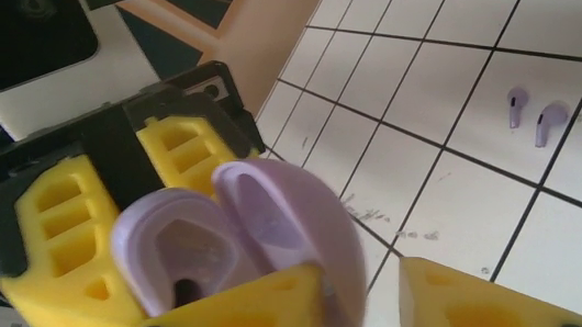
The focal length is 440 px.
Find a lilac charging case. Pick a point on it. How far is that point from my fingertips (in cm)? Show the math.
Where the fingertips would meet: pixel (360, 281), depth ~ 9.3 cm
Lilac charging case: pixel (289, 218), depth ~ 8.8 cm
Ahead = object depth - fingertip depth = 8.8 - 9.3 = -0.5 cm
Right of the fingertips ~ -1.5 cm
Down from the fingertips ~ -1.5 cm
Total distance = sqrt(ahead**2 + right**2 + down**2) = sqrt((-0.5)**2 + (-1.5)**2 + (-1.5)**2) = 2.2 cm
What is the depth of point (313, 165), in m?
0.533
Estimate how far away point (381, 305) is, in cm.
36.3
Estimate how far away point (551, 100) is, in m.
0.324
